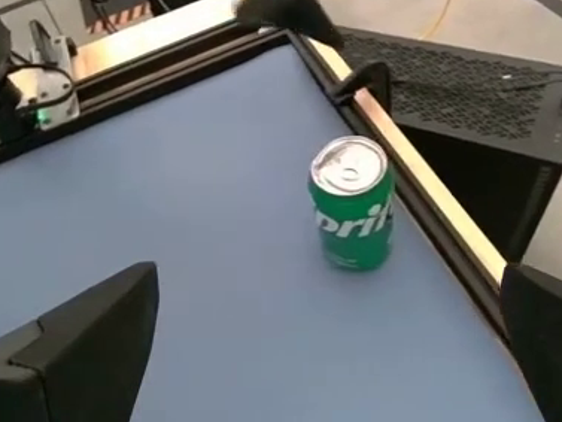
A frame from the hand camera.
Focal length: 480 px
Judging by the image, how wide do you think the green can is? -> approximately 5.8 cm
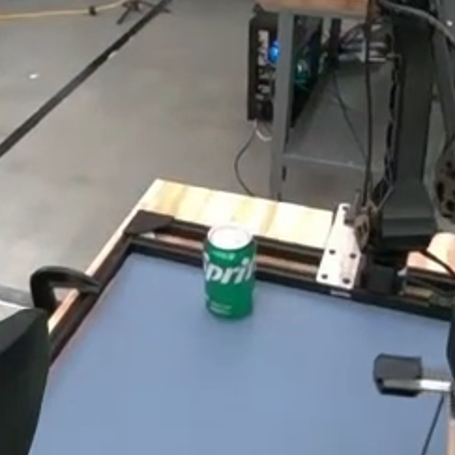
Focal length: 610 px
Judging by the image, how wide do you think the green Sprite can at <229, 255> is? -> approximately 6.0 cm
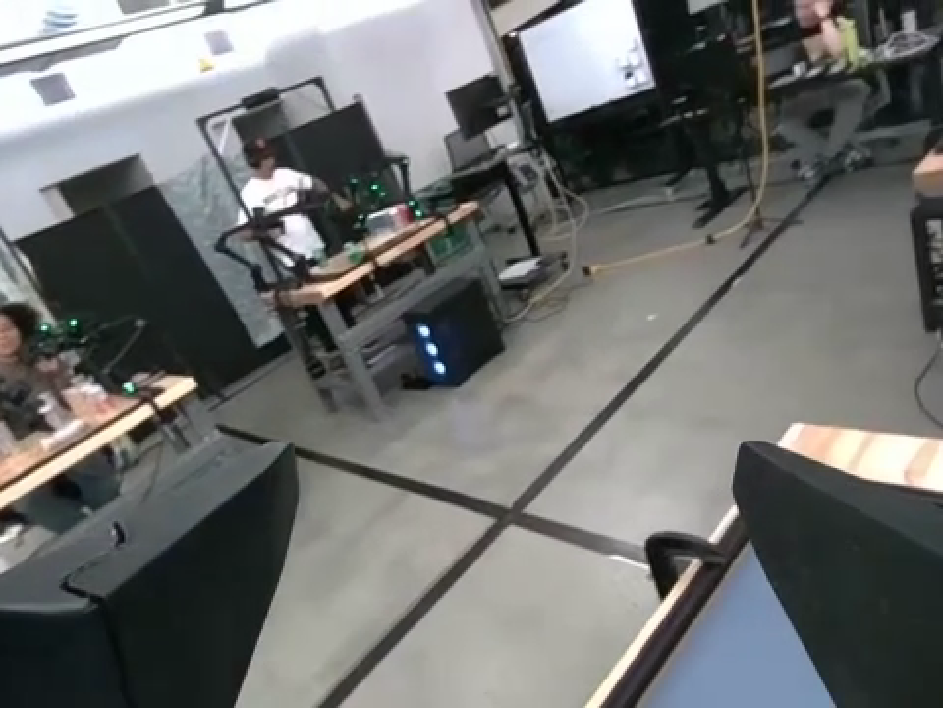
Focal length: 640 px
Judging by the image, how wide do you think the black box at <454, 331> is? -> approximately 48.6 cm
